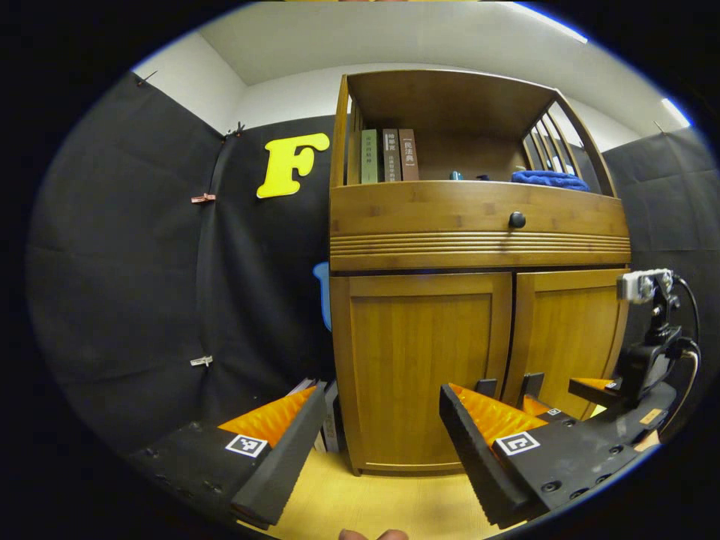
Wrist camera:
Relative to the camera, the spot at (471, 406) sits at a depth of 10.3 cm.
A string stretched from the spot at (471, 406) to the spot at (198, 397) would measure 102.6 cm.
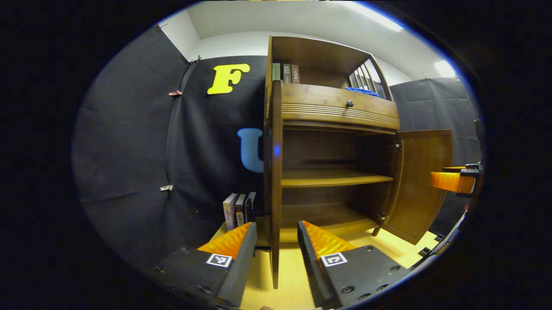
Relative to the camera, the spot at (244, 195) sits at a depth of 67.2 cm.
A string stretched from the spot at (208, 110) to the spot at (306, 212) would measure 95.2 cm.
